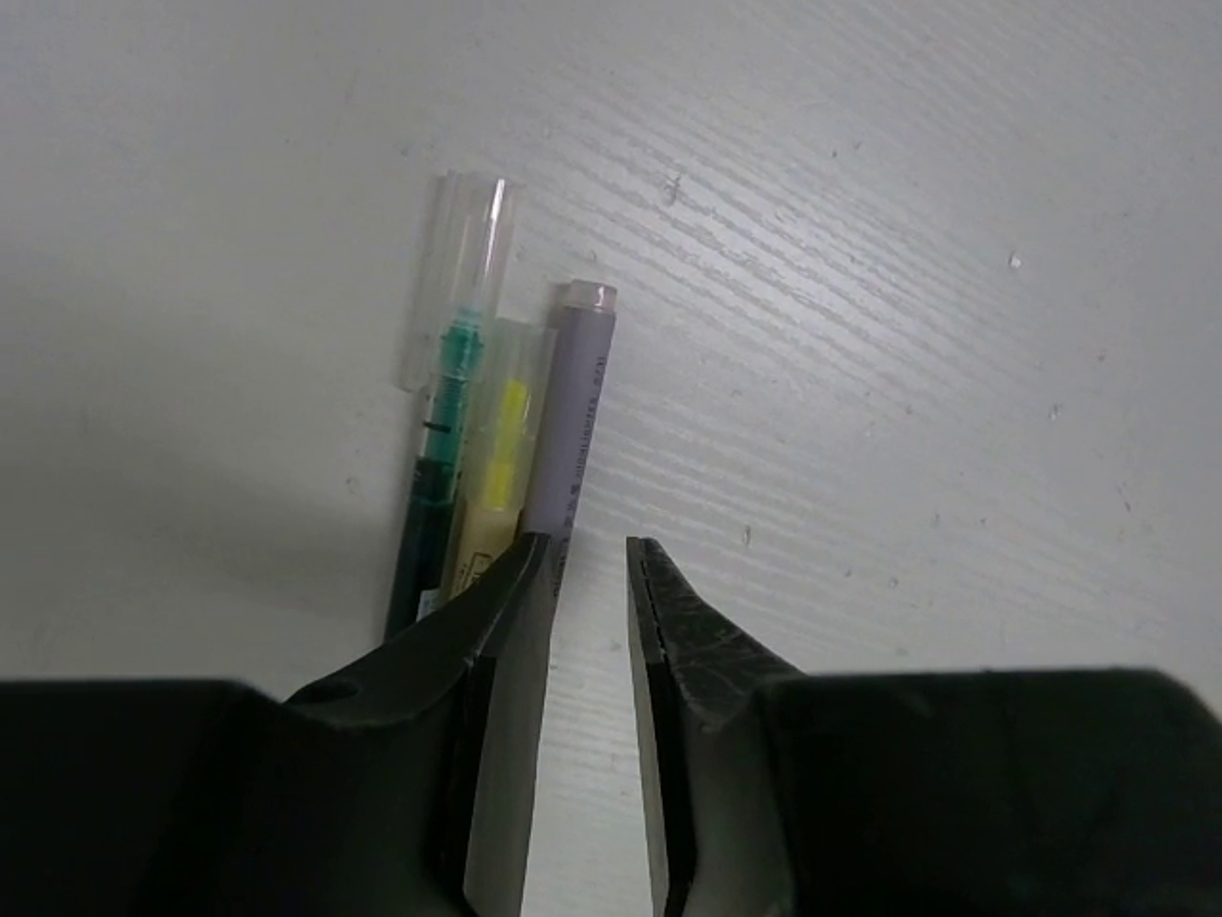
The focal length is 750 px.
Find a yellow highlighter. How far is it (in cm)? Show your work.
Pixel: (503, 428)
Edges: (464, 455), (529, 467)
Span in pixels = √((529 − 464)² + (467 − 455)²) = 66 px
Real span ≈ 1.4 cm
Distance = focal length × real span / span in pixels = 750 × 1.4 / 66 = 15.9 cm
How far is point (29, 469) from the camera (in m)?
0.14
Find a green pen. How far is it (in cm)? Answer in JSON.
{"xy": [468, 253], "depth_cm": 14.5}
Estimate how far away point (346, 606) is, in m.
0.16
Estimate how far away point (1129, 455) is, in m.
0.20
